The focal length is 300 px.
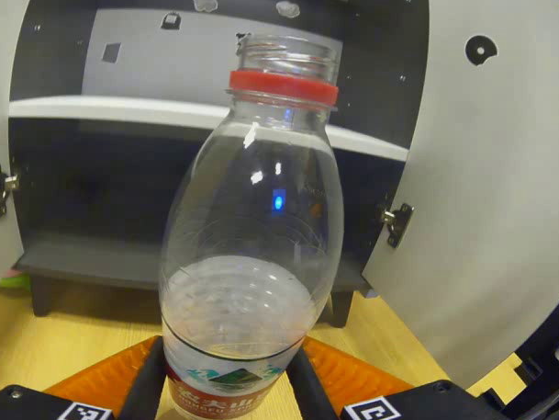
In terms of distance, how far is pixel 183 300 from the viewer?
0.277 feet

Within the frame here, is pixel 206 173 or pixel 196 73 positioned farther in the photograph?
pixel 196 73

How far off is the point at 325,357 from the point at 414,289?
0.21 meters

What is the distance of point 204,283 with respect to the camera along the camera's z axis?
81mm

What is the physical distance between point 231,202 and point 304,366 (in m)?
0.09

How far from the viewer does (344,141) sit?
0.28 metres

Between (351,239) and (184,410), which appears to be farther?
(351,239)

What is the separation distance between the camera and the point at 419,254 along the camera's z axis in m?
0.29

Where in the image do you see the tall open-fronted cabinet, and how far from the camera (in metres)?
[117, 160], 0.439 metres

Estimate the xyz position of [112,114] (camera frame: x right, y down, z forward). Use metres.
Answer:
(-0.144, -0.096, 0.215)

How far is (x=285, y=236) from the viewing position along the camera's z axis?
0.08 m

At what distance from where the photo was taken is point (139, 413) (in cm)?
7.1

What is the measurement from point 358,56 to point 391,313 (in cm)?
53.0

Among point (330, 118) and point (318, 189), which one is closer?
point (318, 189)

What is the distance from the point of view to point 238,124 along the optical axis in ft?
0.26

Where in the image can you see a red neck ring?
(283, 88)

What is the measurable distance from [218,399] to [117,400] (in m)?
0.05

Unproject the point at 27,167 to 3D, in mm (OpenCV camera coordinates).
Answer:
(-281, -53, 239)

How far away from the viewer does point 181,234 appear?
0.08 metres
